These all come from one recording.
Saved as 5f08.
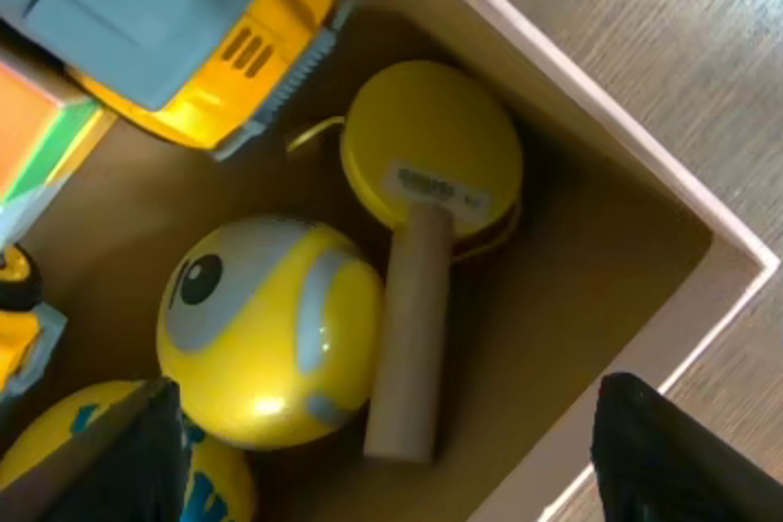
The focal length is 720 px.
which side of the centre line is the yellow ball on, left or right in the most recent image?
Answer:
left
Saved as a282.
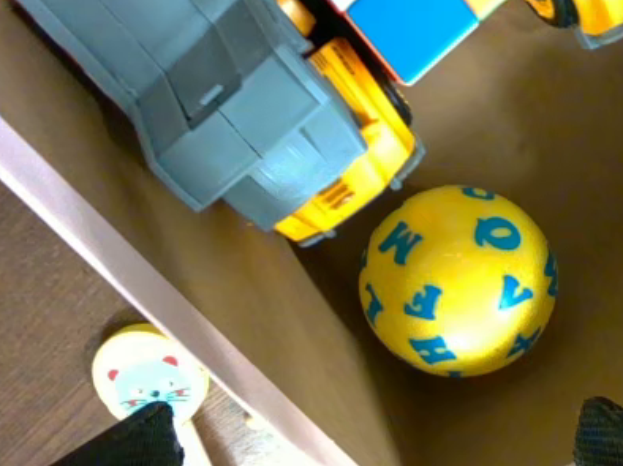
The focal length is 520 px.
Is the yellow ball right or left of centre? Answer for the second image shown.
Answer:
right
